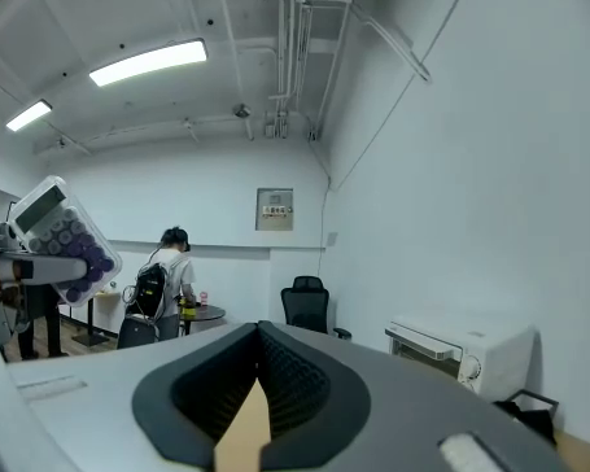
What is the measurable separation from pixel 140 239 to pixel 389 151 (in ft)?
9.13

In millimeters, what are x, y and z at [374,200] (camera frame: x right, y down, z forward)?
(570, -250, 1383)

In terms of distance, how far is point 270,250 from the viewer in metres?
2.25

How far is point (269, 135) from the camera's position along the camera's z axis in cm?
241.1

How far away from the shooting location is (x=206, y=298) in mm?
1971

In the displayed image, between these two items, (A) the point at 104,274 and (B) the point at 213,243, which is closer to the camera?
(A) the point at 104,274

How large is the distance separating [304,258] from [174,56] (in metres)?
2.31

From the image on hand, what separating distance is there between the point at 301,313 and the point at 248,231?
1070 millimetres

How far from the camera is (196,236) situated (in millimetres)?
2138

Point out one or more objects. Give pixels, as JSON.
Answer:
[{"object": "calculator", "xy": [68, 240]}]

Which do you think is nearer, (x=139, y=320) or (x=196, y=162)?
(x=139, y=320)

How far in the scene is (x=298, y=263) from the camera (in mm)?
2240

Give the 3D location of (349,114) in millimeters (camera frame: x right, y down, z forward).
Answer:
(537, -1113, 1660)

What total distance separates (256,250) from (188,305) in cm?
96.7

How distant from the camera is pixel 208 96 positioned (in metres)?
1.89

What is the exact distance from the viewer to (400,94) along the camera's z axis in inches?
36.82

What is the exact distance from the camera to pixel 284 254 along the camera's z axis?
2240 millimetres

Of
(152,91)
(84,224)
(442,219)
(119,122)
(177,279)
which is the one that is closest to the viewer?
(84,224)
